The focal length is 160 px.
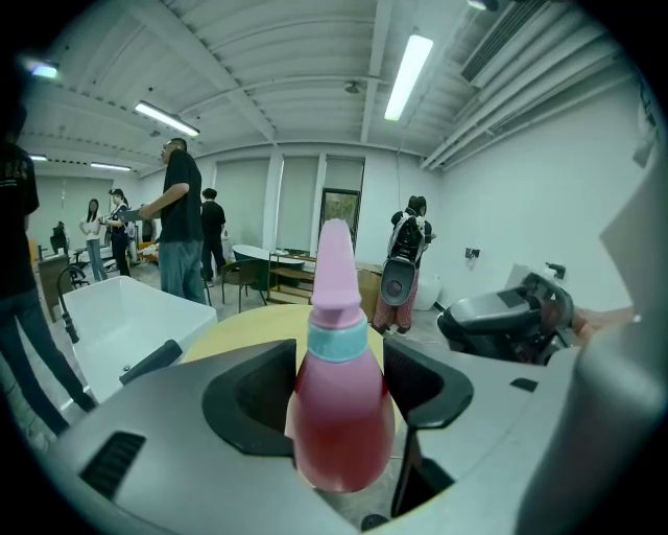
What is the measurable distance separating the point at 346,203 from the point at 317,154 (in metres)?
1.08

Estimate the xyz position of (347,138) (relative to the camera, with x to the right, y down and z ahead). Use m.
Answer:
(0.186, -2.174, 2.253)

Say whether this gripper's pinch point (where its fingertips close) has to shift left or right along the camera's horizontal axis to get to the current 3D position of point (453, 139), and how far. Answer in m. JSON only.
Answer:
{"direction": "right", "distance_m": 1.464}

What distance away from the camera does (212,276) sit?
2.27 m

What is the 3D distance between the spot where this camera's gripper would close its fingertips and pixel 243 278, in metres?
1.81

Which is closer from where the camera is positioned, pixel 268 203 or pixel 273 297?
pixel 273 297

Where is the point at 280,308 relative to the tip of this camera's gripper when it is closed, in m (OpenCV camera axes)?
(-0.229, 0.117, 0.481)

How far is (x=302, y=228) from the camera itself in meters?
2.94

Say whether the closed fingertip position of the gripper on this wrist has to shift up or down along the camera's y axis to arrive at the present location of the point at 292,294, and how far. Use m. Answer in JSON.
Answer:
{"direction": "down", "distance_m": 0.326}

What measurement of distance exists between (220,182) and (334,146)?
252.5cm

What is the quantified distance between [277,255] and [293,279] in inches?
21.41

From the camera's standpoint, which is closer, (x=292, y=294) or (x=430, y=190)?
(x=292, y=294)

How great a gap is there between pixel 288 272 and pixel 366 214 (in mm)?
1699

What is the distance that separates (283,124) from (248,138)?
2.611ft

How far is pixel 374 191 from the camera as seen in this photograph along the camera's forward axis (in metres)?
2.64

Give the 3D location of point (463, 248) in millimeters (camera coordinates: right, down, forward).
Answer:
(1797, -249, 1854)

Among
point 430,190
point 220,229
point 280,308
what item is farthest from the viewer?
point 430,190

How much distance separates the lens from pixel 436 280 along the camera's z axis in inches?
82.11

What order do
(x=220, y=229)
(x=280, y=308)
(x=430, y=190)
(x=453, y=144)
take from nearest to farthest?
(x=280, y=308), (x=453, y=144), (x=220, y=229), (x=430, y=190)

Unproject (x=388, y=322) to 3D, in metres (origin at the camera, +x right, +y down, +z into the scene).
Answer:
(0.590, 0.634, 1.659)

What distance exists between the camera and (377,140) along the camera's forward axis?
7.333 ft

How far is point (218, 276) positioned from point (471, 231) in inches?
161.57

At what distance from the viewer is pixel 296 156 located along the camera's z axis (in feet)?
8.77

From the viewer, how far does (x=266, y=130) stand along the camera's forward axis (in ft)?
6.49

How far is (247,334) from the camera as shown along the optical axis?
41.2 cm

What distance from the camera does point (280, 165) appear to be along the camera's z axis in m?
2.62
